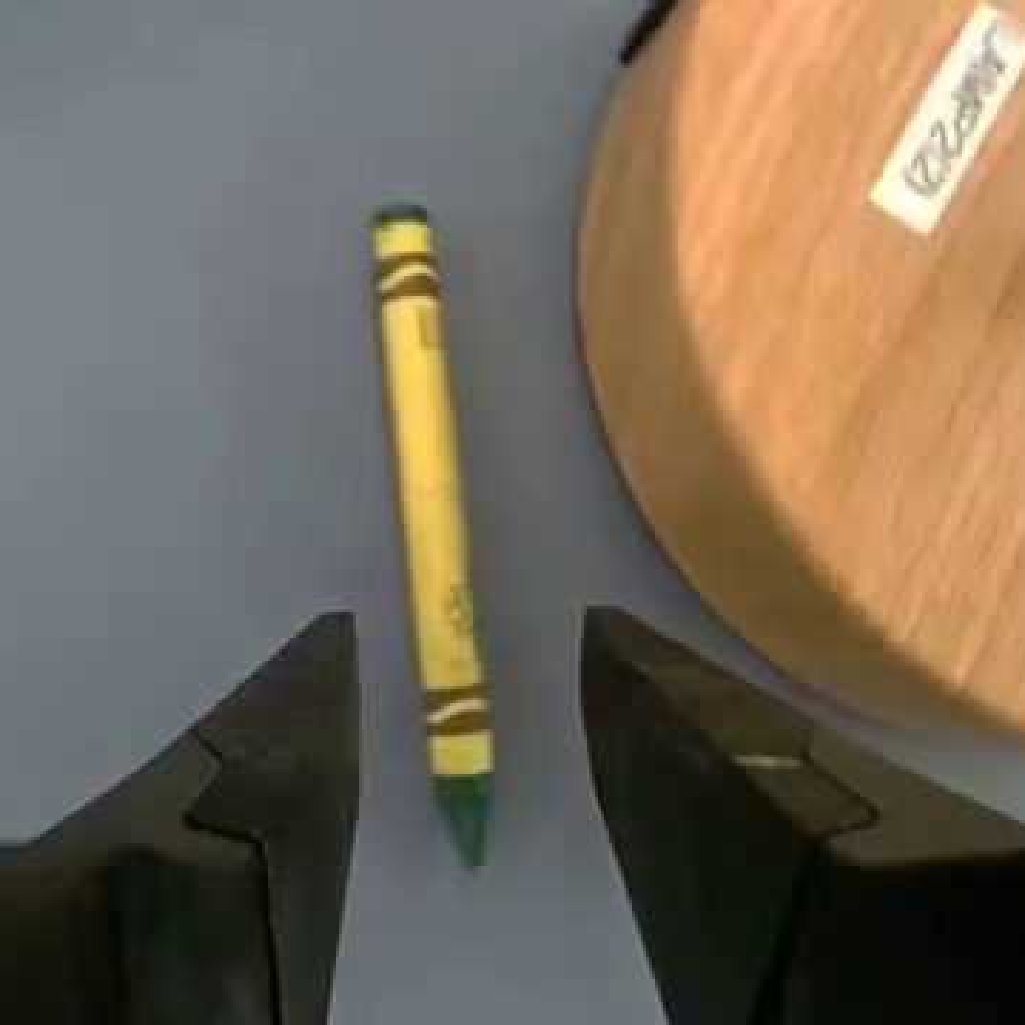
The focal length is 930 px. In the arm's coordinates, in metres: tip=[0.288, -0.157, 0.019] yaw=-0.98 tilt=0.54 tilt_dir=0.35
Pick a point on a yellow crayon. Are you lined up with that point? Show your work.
Yellow crayon: pixel (459, 744)
Going straight down, the gripper lands at: (441, 671)
Gap right in the image ≈ 0.002 m
Gap up in the image ≈ -0.010 m
Image right, in the arm's axes = (cos(yaw), sin(yaw)) = (cos(-0.98), sin(-0.98)) = (0.557, -0.830)
Image up, in the arm's axes = (-sin(yaw), cos(yaw)) = (0.830, 0.557)
Move = gap right × image right + gap up × image up = 0.002 × (0.557, -0.830) + (-0.010) × (0.830, 0.557) = (-0.007, -0.007) m
Goal = tip + move = (0.288, -0.157) + (-0.007, -0.007) = (0.281, -0.164) m
Distance to move = √((-0.007)² + (-0.007)²) = 0.010 m
Lined up (within 0.02 m)? 0.010 < 0.02, so yes
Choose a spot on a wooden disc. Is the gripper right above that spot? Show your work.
Wooden disc: pixel (946, 425)
Going straight down, the gripper lands at: (441, 671)
Gap right in the image ≈ 0.059 m
Gap up in the image ≈ 0.030 m
Image right, in the arm's axes = (cos(yaw), sin(yaw)) = (cos(-0.98), sin(-0.98)) = (0.557, -0.830)
Image up, in the arm's axes = (-sin(yaw), cos(yaw)) = (0.830, 0.557)
Move = gap right × image right + gap up × image up = 0.059 × (0.557, -0.830) + 0.030 × (0.830, 0.557) = (0.058, -0.032) m
Goal = tip + move = (0.288, -0.157) + (0.058, -0.032) = (0.346, -0.189) m
Distance to move = √(0.058² + (-0.032)²) = 0.066 m
Lined up (within 0.02 m)? 0.066 ≥ 0.02, so no
